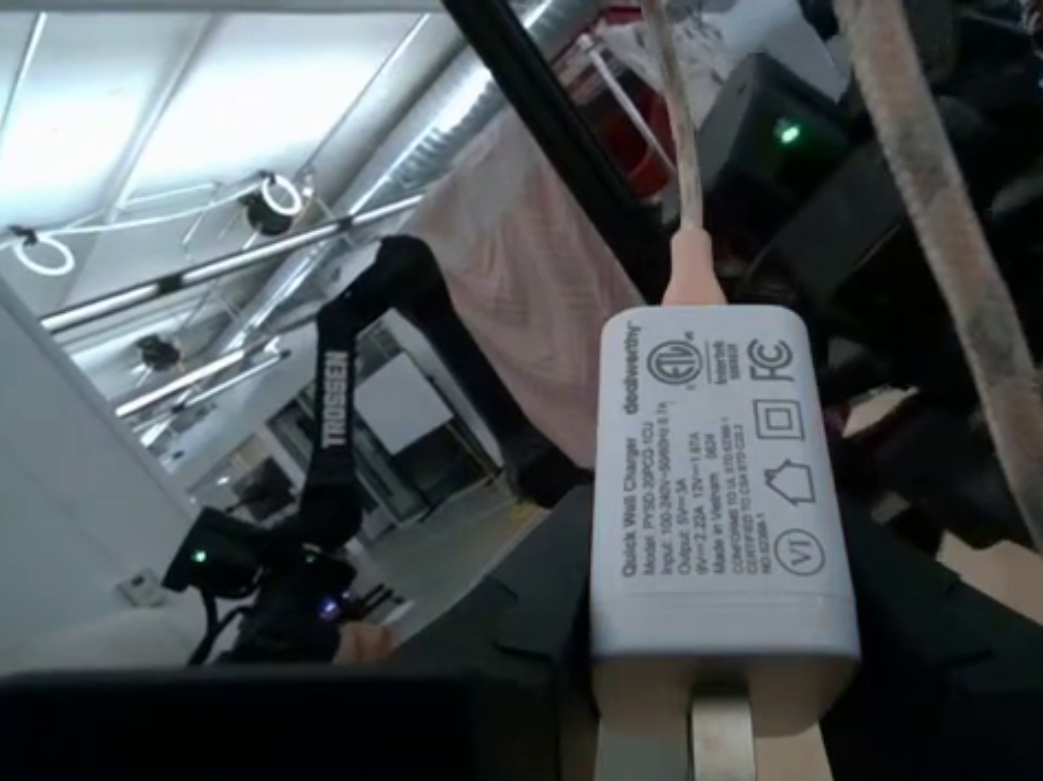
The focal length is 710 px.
How wide does the hand have to open to take the white charger (centimeters)?
Answer:
2.6 centimetres
Sanity check: how long is the white charger really (centimeters)?
Answer:
4.3 centimetres
